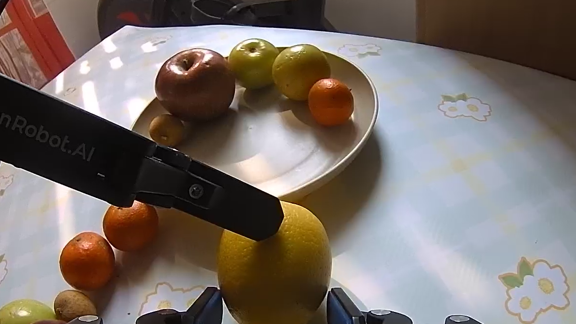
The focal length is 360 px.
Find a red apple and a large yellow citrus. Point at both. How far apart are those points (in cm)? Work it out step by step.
Red apple: pixel (194, 82), depth ~ 26.0 cm
Large yellow citrus: pixel (274, 282), depth ~ 12.8 cm
Gap in the image plane ~ 13.9 cm
Depth gap = 26.0 - 12.8 = 13.2 cm
Distance = sqrt(gap in the image plane**2 + depth gap**2) = sqrt(13.9**2 + 13.2**2) = 19.2 cm
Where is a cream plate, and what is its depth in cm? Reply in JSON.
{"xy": [269, 143], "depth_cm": 26.8}
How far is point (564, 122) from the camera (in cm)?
22.9
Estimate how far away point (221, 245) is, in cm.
14.2
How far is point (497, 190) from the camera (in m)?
0.20
